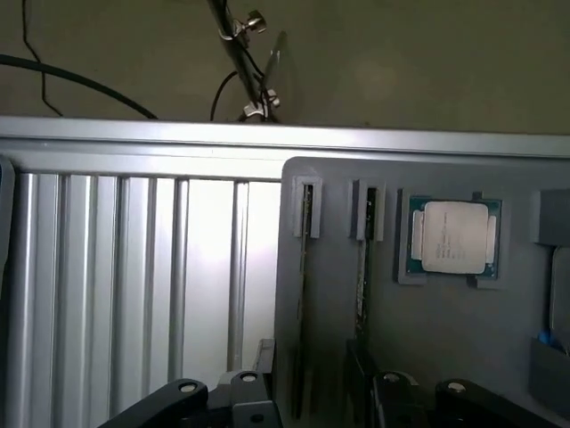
Estimate the camera's range to the surface at (16, 30). [m] Leave out the unit. 1.131
The matte gray tray at (427, 330) is how far from the camera, in m? Leave out the unit. 0.220
Does the ribbed aluminium table at (134, 267) fall at a range of less than 0.41 m from the camera? Answer yes or no. yes
What depth would a depth sensor at the camera report for the ram at (305, 267), in m? Leave out the unit. 0.220
please estimate depth for the surface at (342, 185)
[m] Leave out the unit. 0.220
Quick check: how far is the matte gray tray at (427, 330) from the square metal-capped processor at (450, 236), in m? Leave out the unit. 0.062
What is the depth value of the surface at (300, 314), in m? Leave out the unit. 0.212
